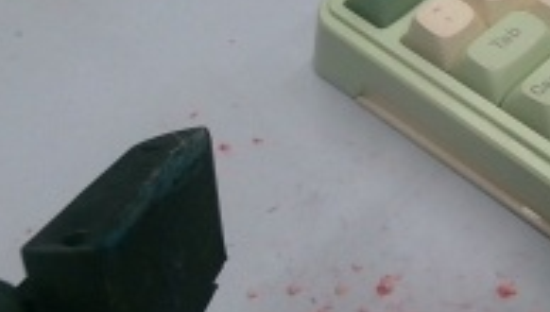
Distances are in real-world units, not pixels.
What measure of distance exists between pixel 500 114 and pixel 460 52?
2.4cm

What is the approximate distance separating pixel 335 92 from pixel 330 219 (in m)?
0.054

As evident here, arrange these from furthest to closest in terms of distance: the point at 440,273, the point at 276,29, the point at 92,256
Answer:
the point at 276,29
the point at 440,273
the point at 92,256

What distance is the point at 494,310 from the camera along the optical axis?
0.146 metres

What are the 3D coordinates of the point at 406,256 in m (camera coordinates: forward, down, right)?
(0.165, 0.028, 0.036)

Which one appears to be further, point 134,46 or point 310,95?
point 134,46

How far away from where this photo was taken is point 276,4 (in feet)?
0.867

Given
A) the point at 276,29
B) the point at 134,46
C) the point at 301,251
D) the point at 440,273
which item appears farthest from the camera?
the point at 134,46

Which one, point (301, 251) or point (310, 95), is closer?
point (301, 251)

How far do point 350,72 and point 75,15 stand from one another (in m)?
0.162

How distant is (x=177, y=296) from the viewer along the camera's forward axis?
89mm

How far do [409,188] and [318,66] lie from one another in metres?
0.063

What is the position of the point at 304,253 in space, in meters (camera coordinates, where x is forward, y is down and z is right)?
(0.178, 0.028, 0.009)

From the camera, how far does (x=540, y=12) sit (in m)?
0.165

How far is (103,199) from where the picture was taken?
0.086m

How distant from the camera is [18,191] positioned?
9.51 inches

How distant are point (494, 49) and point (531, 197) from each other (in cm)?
4.1

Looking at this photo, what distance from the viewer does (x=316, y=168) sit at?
19.9 centimetres

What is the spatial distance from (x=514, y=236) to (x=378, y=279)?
0.039 metres

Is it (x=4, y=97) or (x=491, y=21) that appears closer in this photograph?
(x=491, y=21)

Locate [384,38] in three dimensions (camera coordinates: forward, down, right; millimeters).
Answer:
(183, -35, 33)

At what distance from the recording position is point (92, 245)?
75mm

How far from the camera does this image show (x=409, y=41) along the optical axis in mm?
176
